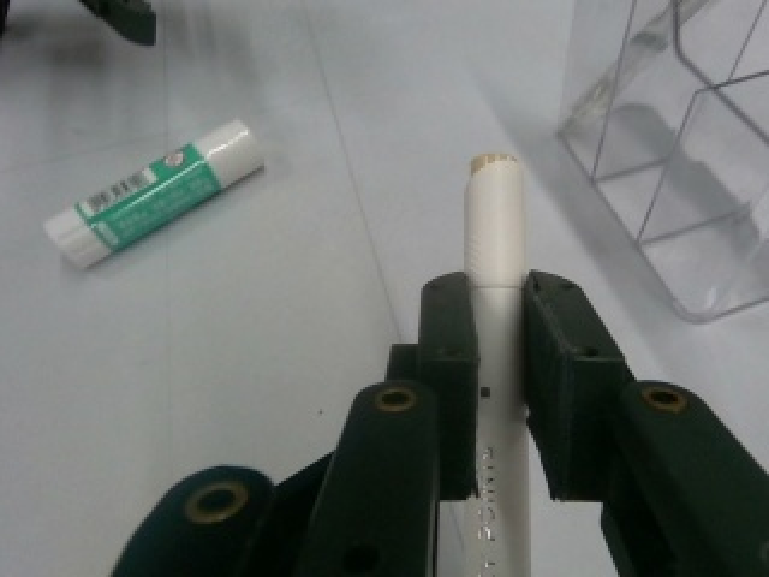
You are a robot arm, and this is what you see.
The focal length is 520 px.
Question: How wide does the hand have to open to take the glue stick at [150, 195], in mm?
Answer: 25 mm

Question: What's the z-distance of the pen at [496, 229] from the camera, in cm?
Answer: 9.5 cm

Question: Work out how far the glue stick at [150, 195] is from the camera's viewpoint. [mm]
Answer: 232 mm

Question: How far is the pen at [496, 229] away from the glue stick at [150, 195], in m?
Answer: 0.200 m

